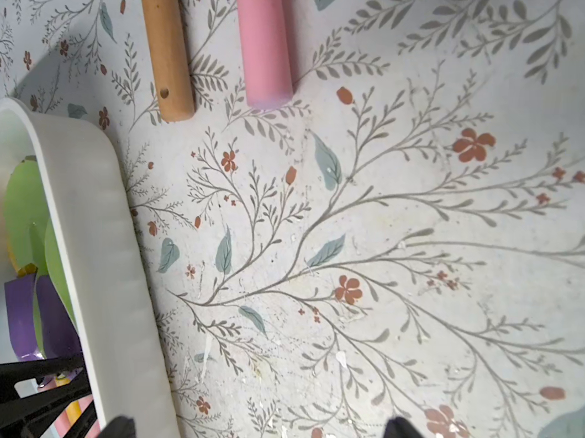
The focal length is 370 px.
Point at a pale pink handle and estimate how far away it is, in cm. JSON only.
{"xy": [262, 25], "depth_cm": 19.0}
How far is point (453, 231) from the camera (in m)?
0.170
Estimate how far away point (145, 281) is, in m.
0.302
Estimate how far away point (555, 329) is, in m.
0.152
